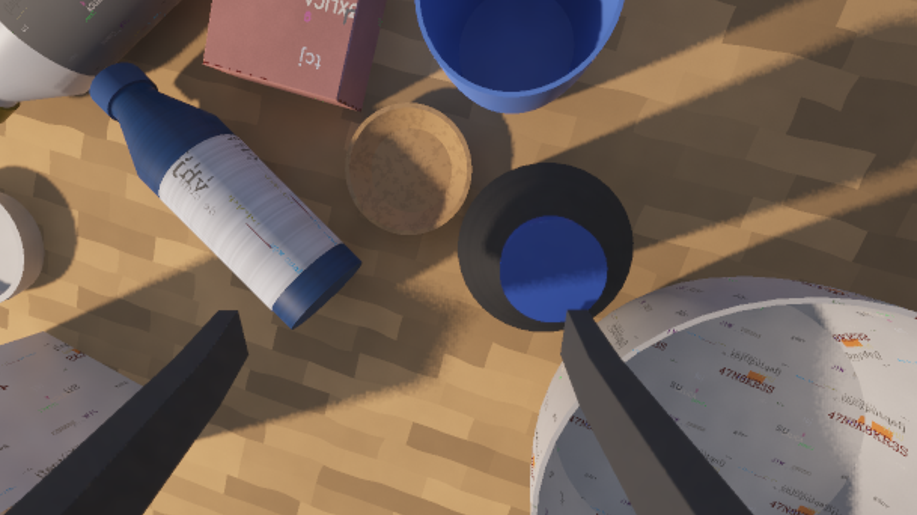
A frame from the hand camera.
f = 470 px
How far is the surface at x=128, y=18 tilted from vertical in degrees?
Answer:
8
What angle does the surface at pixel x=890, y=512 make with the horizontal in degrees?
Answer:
73
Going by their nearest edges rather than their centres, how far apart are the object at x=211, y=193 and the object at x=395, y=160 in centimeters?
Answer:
2
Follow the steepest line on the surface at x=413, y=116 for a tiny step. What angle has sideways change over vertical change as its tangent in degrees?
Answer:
43
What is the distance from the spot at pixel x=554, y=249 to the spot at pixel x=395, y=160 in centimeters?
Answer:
16
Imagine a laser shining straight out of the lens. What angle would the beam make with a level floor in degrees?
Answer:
79
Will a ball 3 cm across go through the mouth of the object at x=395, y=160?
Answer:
Yes.
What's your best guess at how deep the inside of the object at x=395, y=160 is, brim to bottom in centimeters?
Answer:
1
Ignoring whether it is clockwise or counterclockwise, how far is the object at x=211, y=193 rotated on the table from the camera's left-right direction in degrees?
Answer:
45
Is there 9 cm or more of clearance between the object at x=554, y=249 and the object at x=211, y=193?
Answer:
No.
